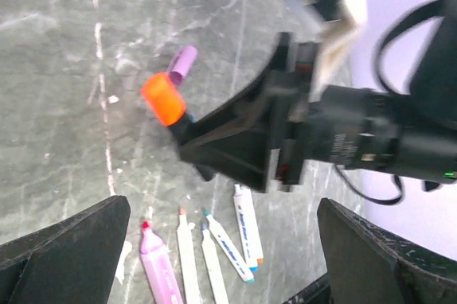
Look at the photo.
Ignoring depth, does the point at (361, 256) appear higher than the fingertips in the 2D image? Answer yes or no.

no

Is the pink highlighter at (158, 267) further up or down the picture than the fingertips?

down

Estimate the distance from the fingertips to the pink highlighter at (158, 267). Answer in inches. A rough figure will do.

7 inches

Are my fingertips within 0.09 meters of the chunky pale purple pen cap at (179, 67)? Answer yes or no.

no

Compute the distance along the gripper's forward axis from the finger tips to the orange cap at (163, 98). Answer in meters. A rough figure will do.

0.12 meters

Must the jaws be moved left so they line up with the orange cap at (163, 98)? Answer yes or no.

yes

